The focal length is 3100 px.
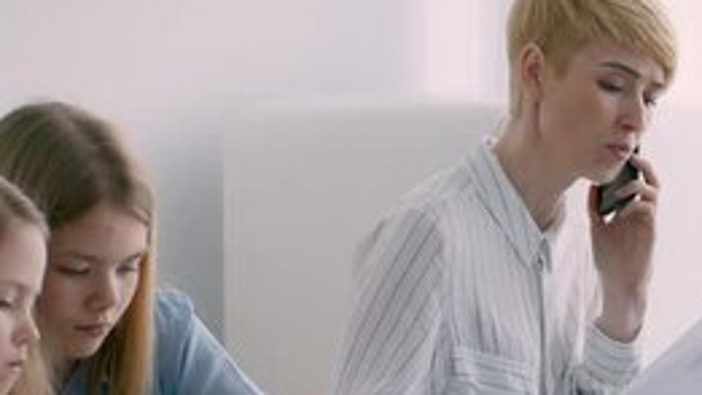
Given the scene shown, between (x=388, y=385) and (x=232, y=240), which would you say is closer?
(x=388, y=385)

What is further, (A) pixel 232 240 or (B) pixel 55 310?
(A) pixel 232 240

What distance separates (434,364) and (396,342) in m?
0.06

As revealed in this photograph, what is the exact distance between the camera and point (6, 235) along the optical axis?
2619 mm

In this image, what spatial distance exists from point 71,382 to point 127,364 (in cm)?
7

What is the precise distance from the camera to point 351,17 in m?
5.27

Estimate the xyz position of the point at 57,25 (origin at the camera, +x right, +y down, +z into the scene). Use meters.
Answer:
(-0.44, -0.26, 4.72)

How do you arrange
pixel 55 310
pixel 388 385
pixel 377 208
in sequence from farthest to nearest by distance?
1. pixel 377 208
2. pixel 388 385
3. pixel 55 310

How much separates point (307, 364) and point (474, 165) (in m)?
1.31

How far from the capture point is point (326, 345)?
4.81 m

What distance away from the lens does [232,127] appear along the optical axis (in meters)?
4.94

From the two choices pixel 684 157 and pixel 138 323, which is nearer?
pixel 138 323

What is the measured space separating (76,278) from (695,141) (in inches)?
84.6

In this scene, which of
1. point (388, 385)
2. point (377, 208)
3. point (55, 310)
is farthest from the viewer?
point (377, 208)

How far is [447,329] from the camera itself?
136 inches

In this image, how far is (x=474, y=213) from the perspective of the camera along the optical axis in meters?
3.52

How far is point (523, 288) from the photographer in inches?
140

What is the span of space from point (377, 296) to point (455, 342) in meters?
0.10

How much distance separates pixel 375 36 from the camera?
5327mm

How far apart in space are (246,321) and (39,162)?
1984 millimetres

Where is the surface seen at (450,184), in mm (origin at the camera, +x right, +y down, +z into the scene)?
(114, -15, 3549)

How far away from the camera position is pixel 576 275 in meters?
3.65

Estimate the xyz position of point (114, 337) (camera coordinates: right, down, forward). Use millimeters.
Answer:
(-232, 137, 3067)
